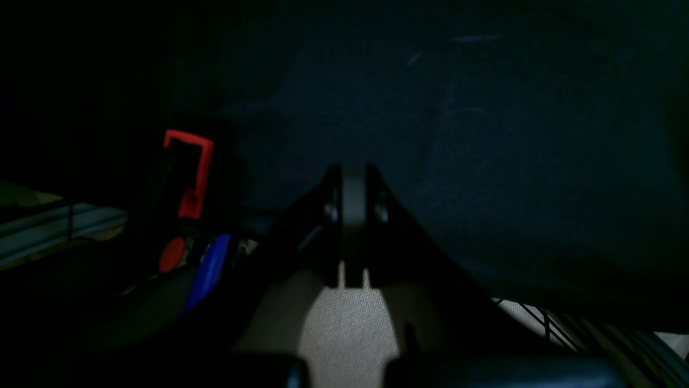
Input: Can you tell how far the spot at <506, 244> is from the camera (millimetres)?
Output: Roughly 189 mm from the viewpoint.
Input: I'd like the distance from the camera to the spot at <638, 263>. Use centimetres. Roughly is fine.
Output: Depth: 18 cm.
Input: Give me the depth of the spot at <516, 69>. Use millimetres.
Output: 168 mm, roughly.
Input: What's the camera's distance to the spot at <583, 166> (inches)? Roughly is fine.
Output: The depth is 7 in.
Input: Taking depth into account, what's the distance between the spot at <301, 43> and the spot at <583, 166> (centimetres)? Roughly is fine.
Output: It's about 19 cm.
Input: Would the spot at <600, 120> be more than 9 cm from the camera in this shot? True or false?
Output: true
